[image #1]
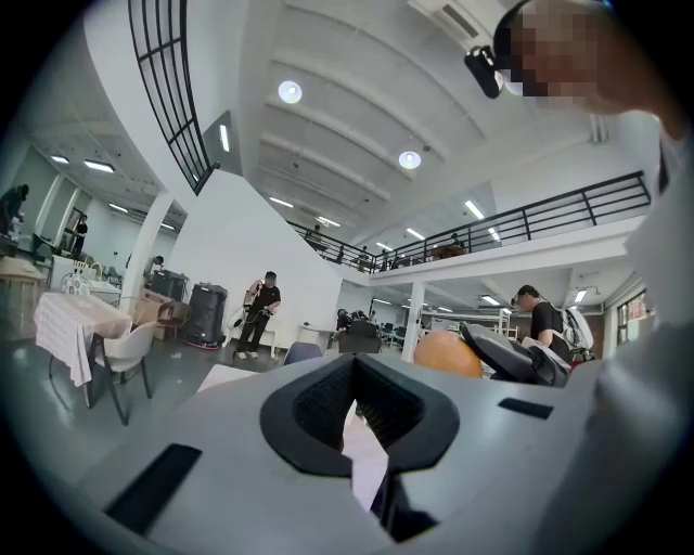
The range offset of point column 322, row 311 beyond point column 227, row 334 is 1.11 m.
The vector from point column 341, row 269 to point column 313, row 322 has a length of 2.28 m.
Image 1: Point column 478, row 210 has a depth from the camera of 4.63 m.
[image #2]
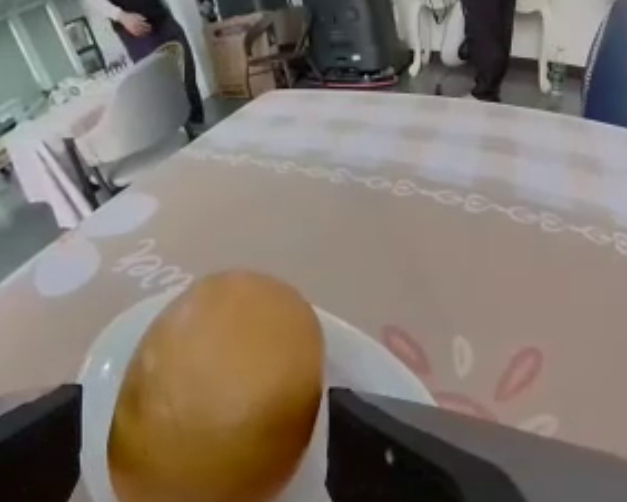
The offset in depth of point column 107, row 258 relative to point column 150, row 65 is -0.53 m.
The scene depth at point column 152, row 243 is 0.21 m.
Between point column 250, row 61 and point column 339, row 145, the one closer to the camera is point column 339, row 145.
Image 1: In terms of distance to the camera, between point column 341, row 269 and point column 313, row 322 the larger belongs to point column 341, row 269.
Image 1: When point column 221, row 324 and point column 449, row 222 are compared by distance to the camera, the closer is point column 221, row 324.
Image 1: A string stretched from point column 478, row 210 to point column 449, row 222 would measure 1.33 m.
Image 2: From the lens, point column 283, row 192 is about 0.24 m away.
